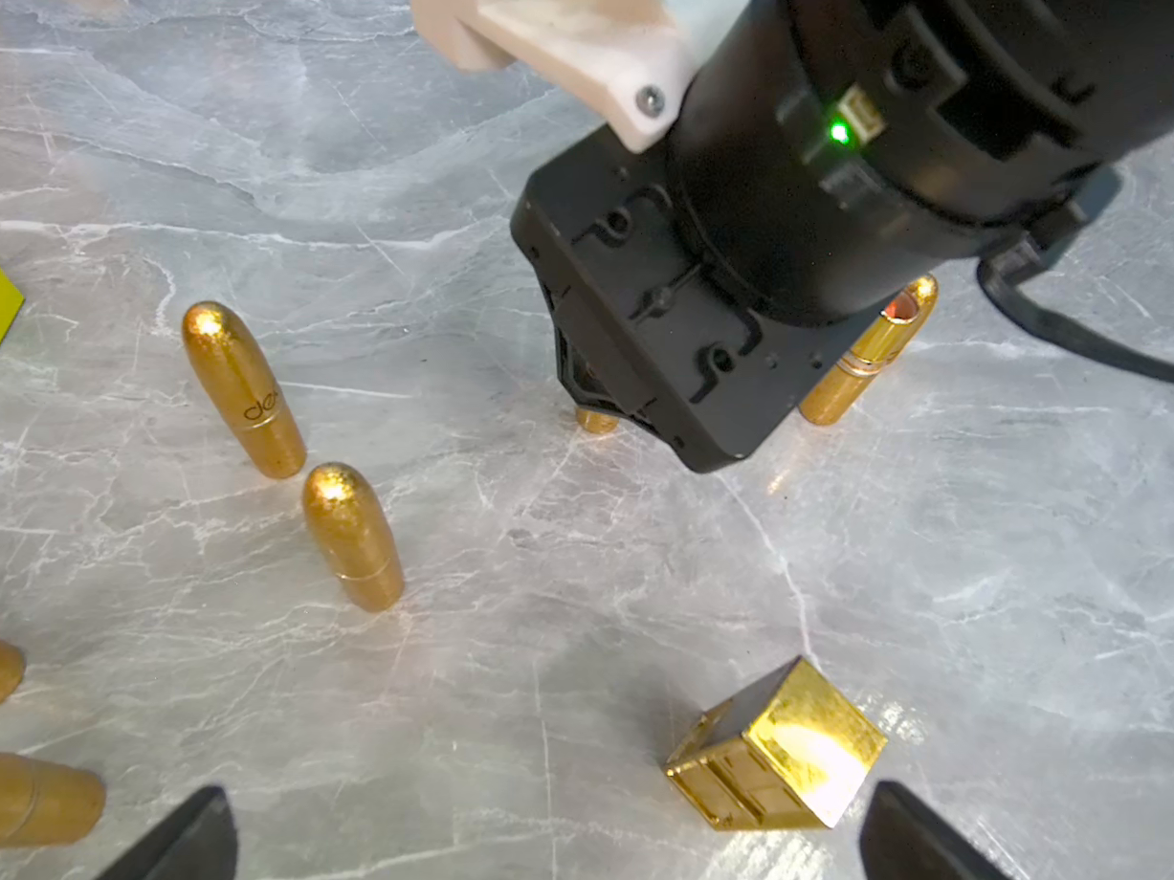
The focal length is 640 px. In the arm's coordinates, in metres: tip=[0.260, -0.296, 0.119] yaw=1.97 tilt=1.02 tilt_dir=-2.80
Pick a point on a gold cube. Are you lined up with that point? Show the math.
Gold cube: pixel (779, 750)
Spot straight below the gripper: (522, 843)
Gap right in the image ≈ 0.049 m
Gap up in the image ≈ 0.013 m
Image right, in the arm's axes = (cos(yaw), sin(yaw)) = (cos(1.97), sin(1.97)) = (-0.389, 0.921)
Image up, in the arm's axes = (-sin(yaw), cos(yaw)) = (-0.921, -0.389)
Move = gap right × image right + gap up × image up = 0.049 × (-0.389, 0.921) + 0.013 × (-0.921, -0.389) = (-0.031, 0.040) m
Target = tip + move = (0.260, -0.296) + (-0.031, 0.040) = (0.229, -0.256) m
Length of the move = √((-0.031)² + 0.040²) = 0.051 m
Lined up (within 0.02 m)? 0.051 ≥ 0.02, so no
